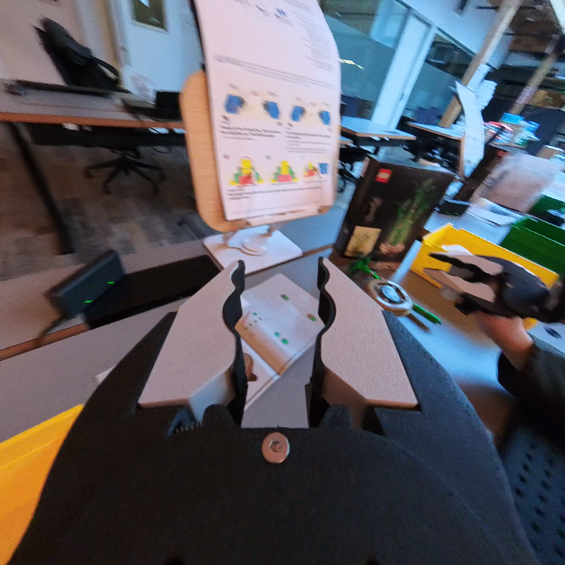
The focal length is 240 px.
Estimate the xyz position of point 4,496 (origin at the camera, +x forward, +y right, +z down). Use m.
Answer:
(0.213, -0.249, 0.192)

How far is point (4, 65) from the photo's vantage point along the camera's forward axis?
2533 millimetres

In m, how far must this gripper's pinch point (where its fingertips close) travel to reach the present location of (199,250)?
0.48

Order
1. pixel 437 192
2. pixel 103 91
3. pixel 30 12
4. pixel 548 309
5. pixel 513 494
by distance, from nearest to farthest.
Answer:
1. pixel 513 494
2. pixel 548 309
3. pixel 437 192
4. pixel 103 91
5. pixel 30 12

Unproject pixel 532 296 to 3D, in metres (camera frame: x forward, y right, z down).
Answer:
(0.349, 0.368, 0.020)

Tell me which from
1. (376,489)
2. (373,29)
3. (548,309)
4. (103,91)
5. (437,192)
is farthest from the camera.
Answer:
(373,29)

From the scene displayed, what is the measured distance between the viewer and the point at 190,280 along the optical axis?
0.50 metres

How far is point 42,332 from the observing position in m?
0.35

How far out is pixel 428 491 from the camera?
44 millimetres

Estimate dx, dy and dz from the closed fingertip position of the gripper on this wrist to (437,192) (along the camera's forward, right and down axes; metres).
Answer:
(0.379, 0.348, -0.187)

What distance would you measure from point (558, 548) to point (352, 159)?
336.9 cm

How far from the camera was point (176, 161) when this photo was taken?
2.94 metres

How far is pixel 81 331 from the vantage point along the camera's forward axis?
0.39 m

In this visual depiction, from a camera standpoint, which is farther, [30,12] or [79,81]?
[30,12]

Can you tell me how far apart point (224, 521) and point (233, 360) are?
3.7 cm

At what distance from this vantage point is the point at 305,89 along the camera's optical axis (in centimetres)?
44.4

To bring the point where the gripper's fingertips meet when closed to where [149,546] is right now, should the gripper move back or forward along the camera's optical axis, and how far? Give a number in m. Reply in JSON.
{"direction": "back", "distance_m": 0.114}

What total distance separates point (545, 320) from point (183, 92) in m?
0.62

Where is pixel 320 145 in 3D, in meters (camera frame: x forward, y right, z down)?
(0.504, 0.080, -0.292)

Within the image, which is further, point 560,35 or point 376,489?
point 560,35

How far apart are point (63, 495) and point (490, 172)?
1517 mm

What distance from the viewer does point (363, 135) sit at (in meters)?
2.27

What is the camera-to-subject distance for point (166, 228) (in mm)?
1856

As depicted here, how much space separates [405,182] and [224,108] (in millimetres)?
384

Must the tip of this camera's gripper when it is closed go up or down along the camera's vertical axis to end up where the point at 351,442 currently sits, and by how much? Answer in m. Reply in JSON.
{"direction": "down", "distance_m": 0.049}

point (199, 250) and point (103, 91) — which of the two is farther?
point (103, 91)

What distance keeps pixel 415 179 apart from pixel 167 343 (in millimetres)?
587
